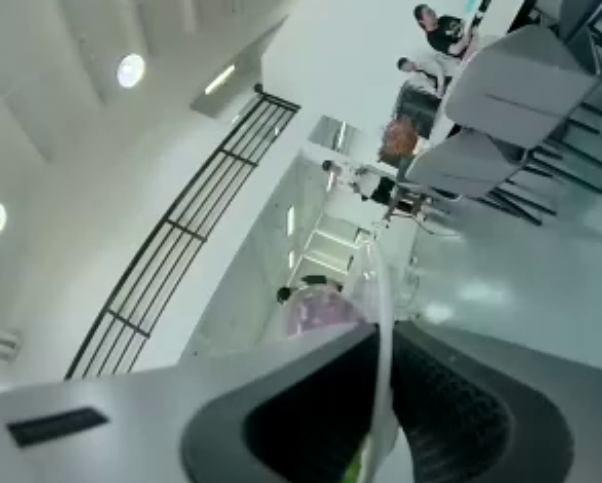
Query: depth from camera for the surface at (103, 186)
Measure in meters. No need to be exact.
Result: 5.32 m
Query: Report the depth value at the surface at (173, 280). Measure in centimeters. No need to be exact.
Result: 490 cm
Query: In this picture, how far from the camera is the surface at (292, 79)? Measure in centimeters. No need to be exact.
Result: 549 cm
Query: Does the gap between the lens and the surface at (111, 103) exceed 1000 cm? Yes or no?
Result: no
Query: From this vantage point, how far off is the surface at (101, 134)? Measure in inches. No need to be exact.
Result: 222 in
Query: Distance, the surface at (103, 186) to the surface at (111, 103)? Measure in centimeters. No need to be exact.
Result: 191 cm
